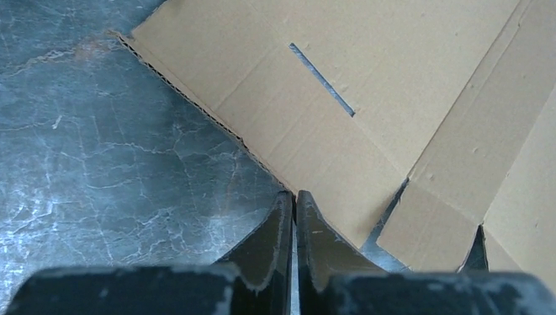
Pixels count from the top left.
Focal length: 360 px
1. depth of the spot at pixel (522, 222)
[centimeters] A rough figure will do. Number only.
27
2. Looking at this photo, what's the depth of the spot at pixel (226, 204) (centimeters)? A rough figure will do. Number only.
20
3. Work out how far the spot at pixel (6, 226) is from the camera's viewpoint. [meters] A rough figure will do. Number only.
0.16
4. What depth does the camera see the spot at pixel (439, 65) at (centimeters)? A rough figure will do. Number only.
25
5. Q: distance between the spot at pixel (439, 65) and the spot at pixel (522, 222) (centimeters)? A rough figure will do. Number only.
14
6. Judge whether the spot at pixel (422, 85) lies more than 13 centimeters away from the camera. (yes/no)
yes
